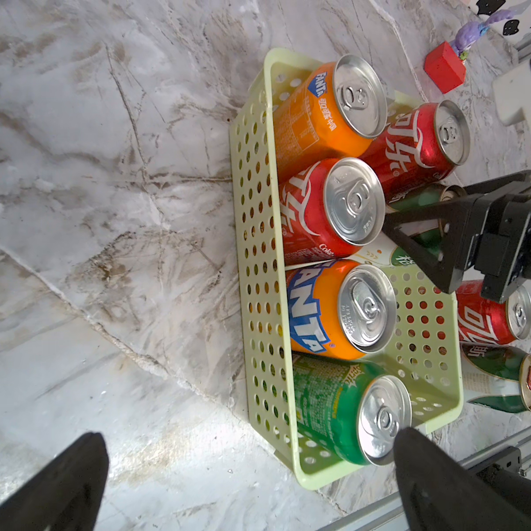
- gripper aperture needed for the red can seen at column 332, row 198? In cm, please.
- About 7.2 cm.
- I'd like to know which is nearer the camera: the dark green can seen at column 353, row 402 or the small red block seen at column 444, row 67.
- Looks like the dark green can.
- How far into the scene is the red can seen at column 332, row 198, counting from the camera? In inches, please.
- I'd say 7.5 in.
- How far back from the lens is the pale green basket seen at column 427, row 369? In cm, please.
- It's about 32.0 cm away.
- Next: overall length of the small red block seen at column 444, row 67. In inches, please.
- That's around 2.5 in.
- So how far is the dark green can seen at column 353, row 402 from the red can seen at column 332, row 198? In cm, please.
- ~12.2 cm
